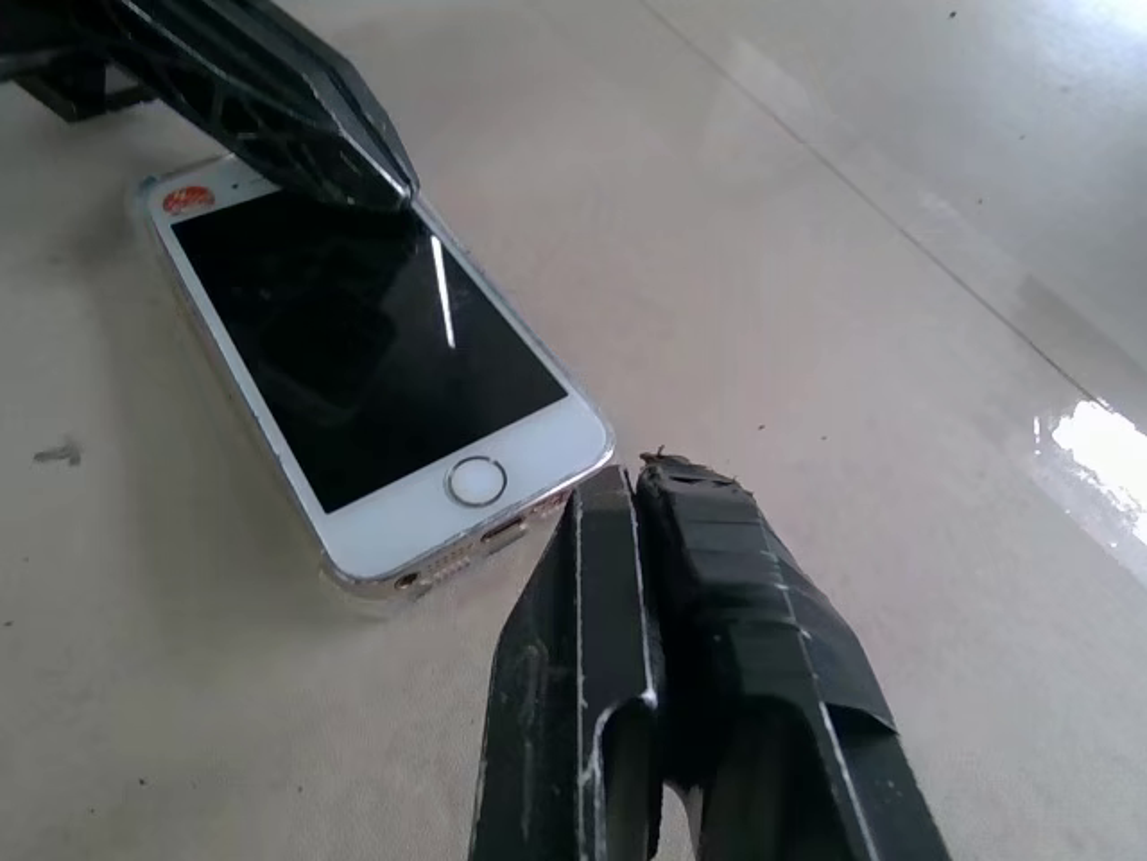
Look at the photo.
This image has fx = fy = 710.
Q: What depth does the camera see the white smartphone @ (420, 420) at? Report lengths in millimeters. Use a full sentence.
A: The white smartphone @ (420, 420) sits 138 millimeters from the camera.
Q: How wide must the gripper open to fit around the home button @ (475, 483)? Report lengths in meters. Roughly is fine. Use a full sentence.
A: Edge to edge, the home button @ (475, 483) spans 0.01 meters.
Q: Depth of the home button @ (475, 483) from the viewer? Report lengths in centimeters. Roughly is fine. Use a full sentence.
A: The estimated depth of the home button @ (475, 483) from the camera is 13 centimeters.
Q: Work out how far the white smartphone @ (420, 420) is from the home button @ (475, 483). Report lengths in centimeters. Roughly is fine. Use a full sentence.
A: The white smartphone @ (420, 420) and the home button @ (475, 483) sit about 2 centimeters from each other.
